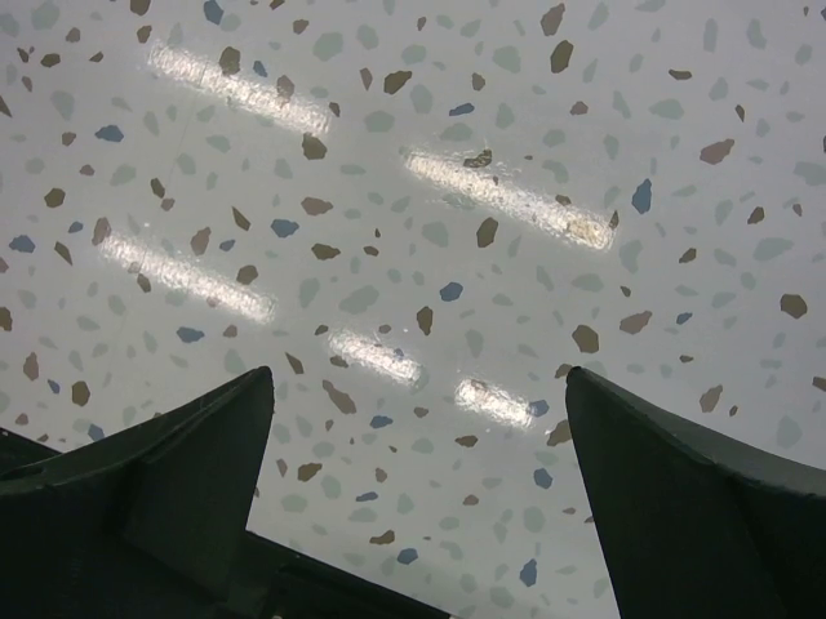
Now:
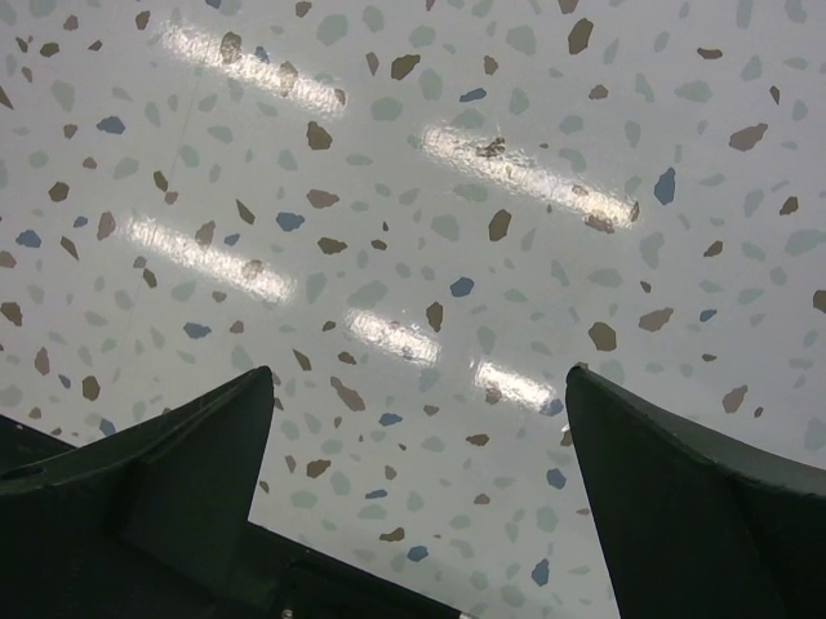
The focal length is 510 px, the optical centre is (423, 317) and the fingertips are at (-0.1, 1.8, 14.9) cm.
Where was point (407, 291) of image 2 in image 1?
[398, 296]
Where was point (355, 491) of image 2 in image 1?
[346, 494]
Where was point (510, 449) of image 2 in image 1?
[498, 450]
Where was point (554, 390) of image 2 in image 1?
[539, 391]
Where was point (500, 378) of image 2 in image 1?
[488, 380]
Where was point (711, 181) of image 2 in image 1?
[684, 192]
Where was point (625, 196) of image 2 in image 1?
[605, 206]
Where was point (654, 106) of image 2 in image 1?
[631, 122]
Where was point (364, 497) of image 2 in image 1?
[355, 500]
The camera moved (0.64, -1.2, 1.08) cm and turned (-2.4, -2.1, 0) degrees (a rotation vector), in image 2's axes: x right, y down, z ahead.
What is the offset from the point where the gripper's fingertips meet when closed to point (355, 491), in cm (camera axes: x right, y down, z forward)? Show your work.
Match in image 1: (346, 494)
Lens distortion: small
With the camera's turn undone = (346, 494) rotated by (2.4, 2.1, 0) degrees = (366, 470)
Shift in y = 470 - 491 = -21 px
Pixels from centre = 470 - 317 = 153 px
Depth = (focal length * move down - pixels from centre * move ahead) / shift = (510 * (-1.2) - 153 * 1.08) / (-21) = (-612 - 165.24) / (-21) = -777.24 / (-21) = 37.0 cm
Right of the camera = (x - centre x) * depth / focal length = (355 - 423) * 37.0 / 510 = -4.9 cm
Down from the camera = (y - centre y) * depth / focal length = (491 - 317) * 37.0 / 510 = 12.6 cm
Offset = (right, down, depth) - fingertips = (-4.9, 12.6, 37.0) - (-0.1, 1.8, 14.9) = (-4.8, 10.8, 22.1) cm
Would closing now pinch that exact spot? no
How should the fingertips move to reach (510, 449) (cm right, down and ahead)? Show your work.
Match in image 1: (498, 450)
Lens distortion: small
With the camera's turn undone = (498, 450) rotated by (2.4, 2.1, 0) degrees = (516, 428)
Shift in y = 428 - 449 = -21 px
Pixels from centre = 428 - 317 = 111 px
Depth = (focal length * move down - pixels from centre * move ahead) / shift = (510 * (-1.2) - 111 * 1.08) / (-21) = (-612 - 119.88) / (-21) = -731.88 / (-21) = 34.9 cm
Right of the camera = (x - centre x) * depth / focal length = (510 - 423) * 34.9 / 510 = 6.0 cm
Down from the camera = (y - centre y) * depth / focal length = (449 - 317) * 34.9 / 510 = 9.0 cm
Offset = (right, down, depth) - fingertips = (6.0, 9.0, 34.9) - (-0.1, 1.8, 14.9) = (6.1, 7.2, 20.0) cm
Would closing now pinch that exact spot? no
